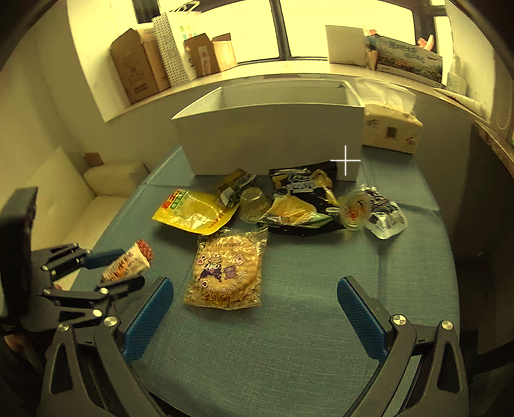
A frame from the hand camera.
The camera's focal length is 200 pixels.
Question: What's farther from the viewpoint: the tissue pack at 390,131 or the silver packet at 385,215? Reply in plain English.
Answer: That would be the tissue pack.

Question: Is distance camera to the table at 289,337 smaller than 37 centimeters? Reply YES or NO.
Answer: YES

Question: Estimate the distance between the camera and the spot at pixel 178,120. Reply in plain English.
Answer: It's about 26.7 centimeters away.

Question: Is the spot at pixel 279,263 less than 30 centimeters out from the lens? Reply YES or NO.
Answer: YES

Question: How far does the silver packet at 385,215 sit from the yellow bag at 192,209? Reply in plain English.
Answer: The distance is about 25.4 centimeters.

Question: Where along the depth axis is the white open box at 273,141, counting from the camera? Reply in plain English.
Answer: The white open box at 273,141 sits about 26.1 centimeters away.

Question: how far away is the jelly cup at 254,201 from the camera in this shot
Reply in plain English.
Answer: Somewhere near 24.3 centimeters.

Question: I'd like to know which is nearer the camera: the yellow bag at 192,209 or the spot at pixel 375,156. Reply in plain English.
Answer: The yellow bag at 192,209 is the nearer one.

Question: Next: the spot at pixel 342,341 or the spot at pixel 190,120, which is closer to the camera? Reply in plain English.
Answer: That would be the spot at pixel 342,341.

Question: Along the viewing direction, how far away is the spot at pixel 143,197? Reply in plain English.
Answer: The depth is 35.1 centimeters.

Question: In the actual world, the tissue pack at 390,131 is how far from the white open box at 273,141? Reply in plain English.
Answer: Roughly 24.6 centimeters in a straight line.

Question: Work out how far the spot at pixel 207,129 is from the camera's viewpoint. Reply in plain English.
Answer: Depth: 27.0 centimeters.

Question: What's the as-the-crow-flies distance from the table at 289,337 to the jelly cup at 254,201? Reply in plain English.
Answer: About 16.1 centimeters, straight-line.

